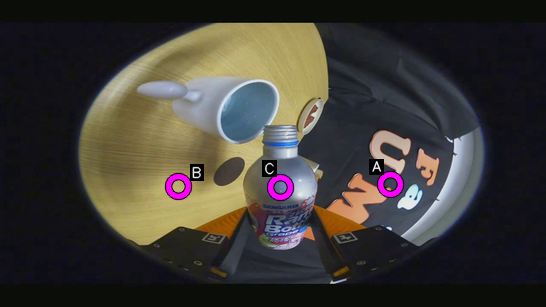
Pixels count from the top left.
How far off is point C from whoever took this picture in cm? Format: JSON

{"estimate_cm": 9.8}

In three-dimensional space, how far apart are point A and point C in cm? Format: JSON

{"estimate_cm": 89.4}

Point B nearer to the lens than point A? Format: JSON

{"estimate": true}

